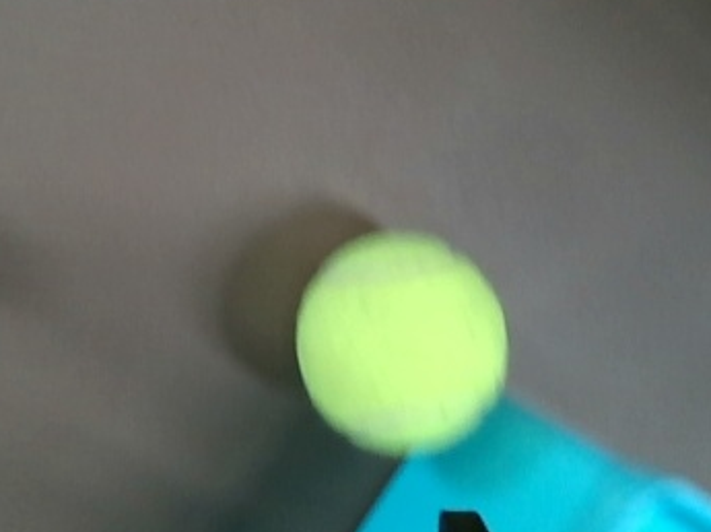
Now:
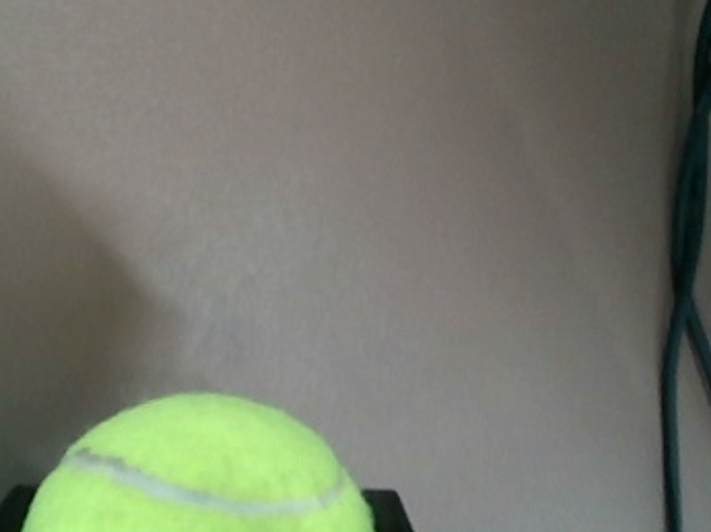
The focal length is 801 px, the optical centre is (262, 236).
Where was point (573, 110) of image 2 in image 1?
out of view
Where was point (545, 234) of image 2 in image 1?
[671, 57]
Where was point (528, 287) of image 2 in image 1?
[669, 101]
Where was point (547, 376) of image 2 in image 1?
[705, 162]
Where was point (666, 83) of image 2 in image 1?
out of view
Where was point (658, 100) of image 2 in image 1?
out of view
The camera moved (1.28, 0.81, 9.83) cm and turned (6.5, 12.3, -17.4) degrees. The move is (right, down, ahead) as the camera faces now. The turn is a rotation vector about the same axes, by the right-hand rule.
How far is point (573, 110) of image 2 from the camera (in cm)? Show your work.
Match in image 1: out of view, so can't triangulate
Estimated depth ~ 23.0 cm
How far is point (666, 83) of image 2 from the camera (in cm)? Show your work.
Match in image 1: out of view, so can't triangulate
Estimated depth ~ 24.4 cm
